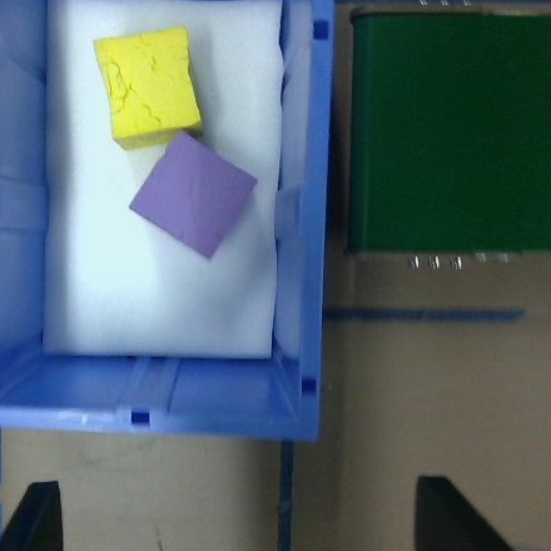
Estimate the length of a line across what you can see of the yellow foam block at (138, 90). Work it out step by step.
True size ~ 5.3 cm
Opposite edges: (108, 95), (190, 82)
Size in the image = sqrt((190 - 108)**2 + (95 - 82)**2) = 83 px
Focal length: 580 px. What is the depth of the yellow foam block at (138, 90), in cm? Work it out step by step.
Depth = focal length * true size / size in the image = 580 * 5.3 / 83 = 37.0 cm
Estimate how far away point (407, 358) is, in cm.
45.7
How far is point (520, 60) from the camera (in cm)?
37.5
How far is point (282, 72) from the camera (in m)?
0.41
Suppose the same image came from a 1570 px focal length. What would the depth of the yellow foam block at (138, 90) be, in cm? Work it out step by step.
Depth = focal length * true size / size in the image = 1570 * 5.3 / 83 = 100.3 cm
